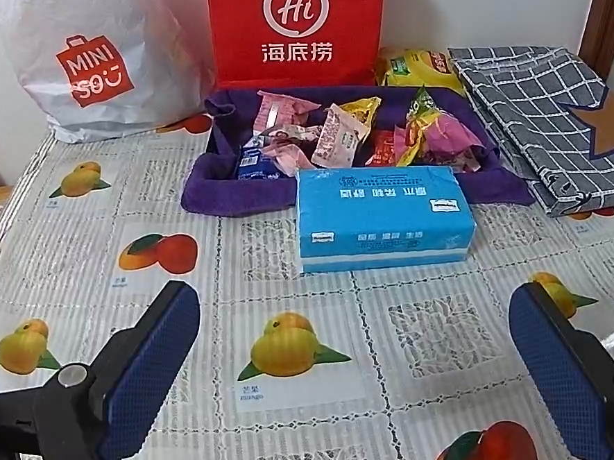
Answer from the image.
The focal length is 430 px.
**Question:** Which is larger in real life: the white plastic shopping bag @ <97, 50> or the blue tissue pack?
1: the white plastic shopping bag 2: the blue tissue pack
**Answer:** 1

**Question:** Which way, right or left, should the white plastic shopping bag @ <97, 50> be shifted to be centred horizontally in the image?
1: right 2: left
**Answer:** 1

**Question:** Which direction on screen, down or up, brings the blue tissue pack to the grey check cloth @ <517, 87>?
1: down 2: up
**Answer:** 2

**Question:** Which is it for the grey check cloth @ <517, 87> to reach the blue tissue pack: farther from the camera, or closer to it?
1: farther 2: closer
**Answer:** 2

